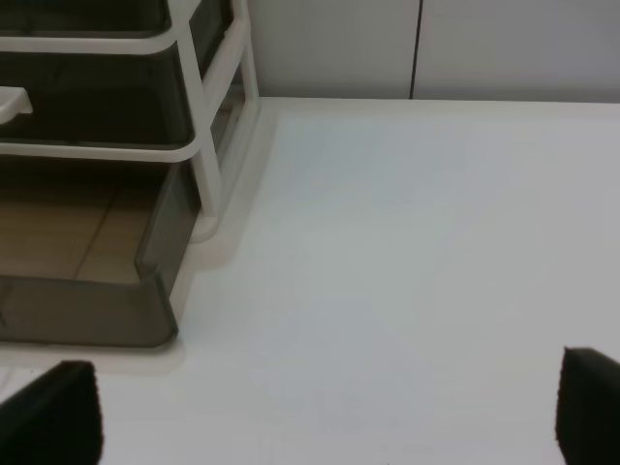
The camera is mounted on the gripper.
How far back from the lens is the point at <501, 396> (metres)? 0.393
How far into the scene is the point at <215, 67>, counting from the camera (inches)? 19.6
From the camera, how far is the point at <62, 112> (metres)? 0.416
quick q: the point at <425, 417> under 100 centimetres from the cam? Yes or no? yes
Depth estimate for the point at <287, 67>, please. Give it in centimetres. 65.3
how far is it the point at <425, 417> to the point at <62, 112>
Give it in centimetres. 32.6
